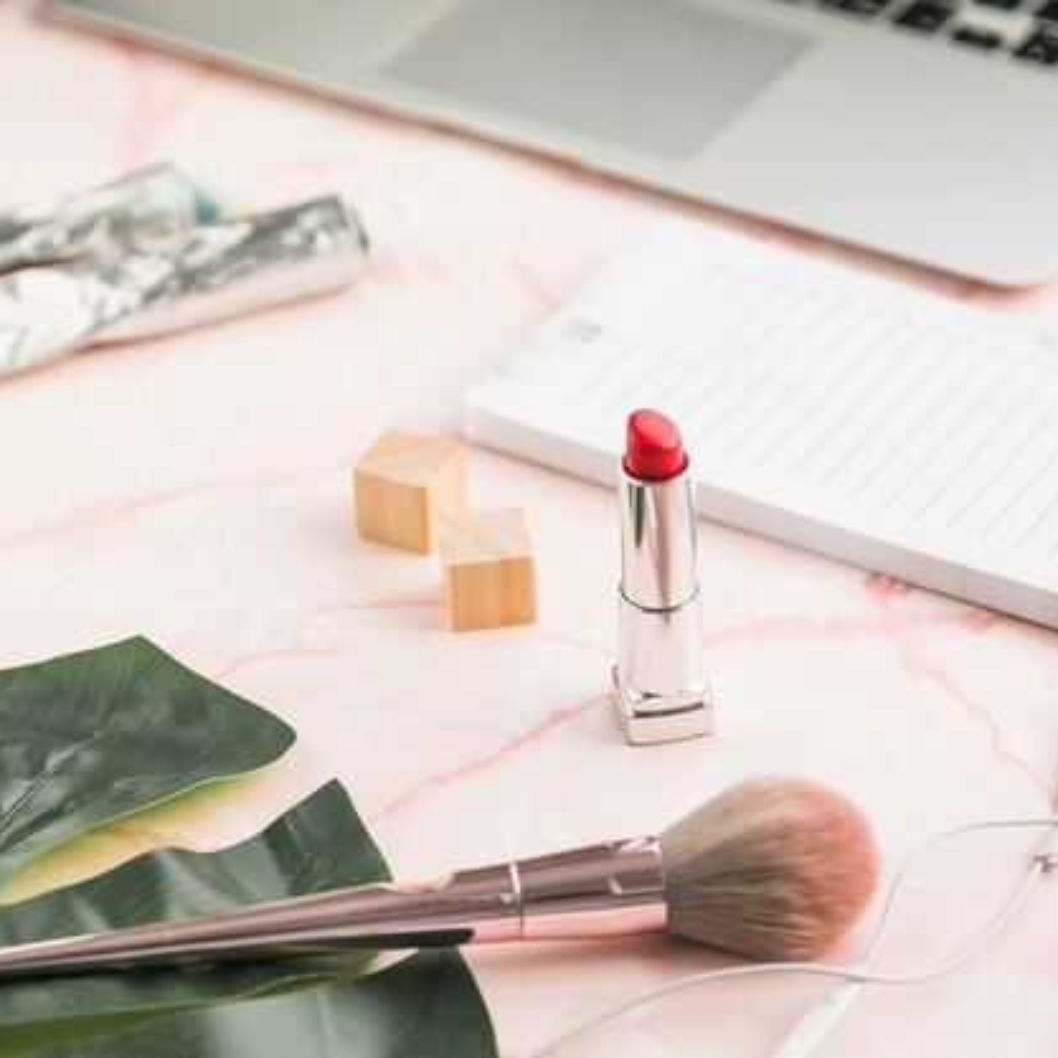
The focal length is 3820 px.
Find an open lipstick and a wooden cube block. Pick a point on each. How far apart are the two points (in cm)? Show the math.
Open lipstick: at (658, 589), depth ≈ 86.5 cm
Wooden cube block: at (409, 488), depth ≈ 93.4 cm
Gap across the image ≈ 6.5 cm
Depth gap = 93.4 - 86.5 = 6.9 cm
Distance = √(gap across the image² + depth gap²) = √(6.5² + 6.9²) = 9.5 cm
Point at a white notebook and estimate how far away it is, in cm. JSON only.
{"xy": [929, 445], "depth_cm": 95.6}
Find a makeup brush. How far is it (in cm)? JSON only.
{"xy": [635, 884], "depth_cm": 82.6}
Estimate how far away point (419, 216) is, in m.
1.056
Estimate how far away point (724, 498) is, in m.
0.947
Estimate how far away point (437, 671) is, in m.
0.912
